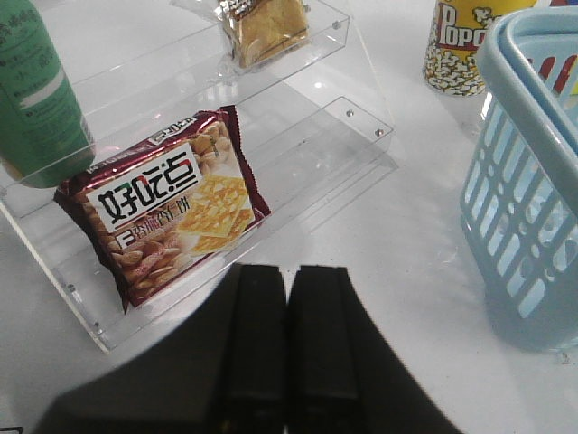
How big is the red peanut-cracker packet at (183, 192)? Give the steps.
Actual size ≈ 13.4 cm
Edges: (94, 247), (243, 157)
Size in pixels = √((243 - 94)² + (247 - 157)²) = 174 px
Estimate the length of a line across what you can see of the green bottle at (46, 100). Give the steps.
Actual size ≈ 10.4 cm
Edges: (46, 32), (46, 186)
Size in pixels = 186 - 32 = 154 px
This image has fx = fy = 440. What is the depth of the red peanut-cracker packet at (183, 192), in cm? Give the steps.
Distance from the camera = focal length × actual size / size in pixels = 440 × 13.4 / 174 = 33.9 cm
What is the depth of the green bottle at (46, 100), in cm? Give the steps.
Distance from the camera = focal length × actual size / size in pixels = 440 × 10.4 / 154 = 29.7 cm
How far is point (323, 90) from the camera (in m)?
0.570
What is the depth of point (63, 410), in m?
0.061
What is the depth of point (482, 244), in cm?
39.1
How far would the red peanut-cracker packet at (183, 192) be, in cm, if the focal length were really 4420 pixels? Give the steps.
Distance from the camera = focal length × actual size / size in pixels = 4420 × 13.4 / 174 = 340.4 cm
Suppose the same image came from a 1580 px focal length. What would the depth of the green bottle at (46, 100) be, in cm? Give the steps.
Distance from the camera = focal length × actual size / size in pixels = 1580 × 10.4 / 154 = 106.7 cm
